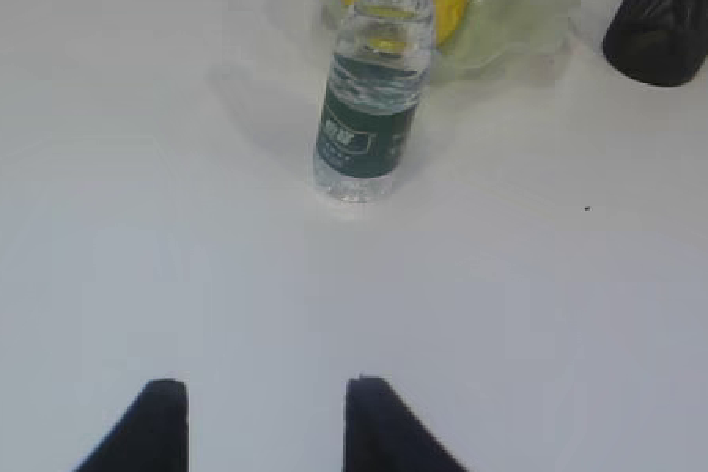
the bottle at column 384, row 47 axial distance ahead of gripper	13 in
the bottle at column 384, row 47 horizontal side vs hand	right
